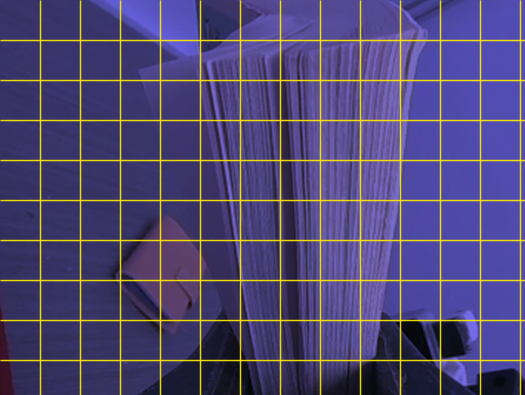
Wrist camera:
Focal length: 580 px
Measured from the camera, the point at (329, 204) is 90 mm away.
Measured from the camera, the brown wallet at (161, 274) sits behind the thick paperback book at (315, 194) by 466 mm.
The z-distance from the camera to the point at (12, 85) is 526 mm.
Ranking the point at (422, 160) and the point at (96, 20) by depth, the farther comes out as the point at (422, 160).
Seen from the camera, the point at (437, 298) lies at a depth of 774 mm.
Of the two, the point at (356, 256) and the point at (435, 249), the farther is the point at (435, 249).
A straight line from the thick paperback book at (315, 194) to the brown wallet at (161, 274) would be 483 mm long.
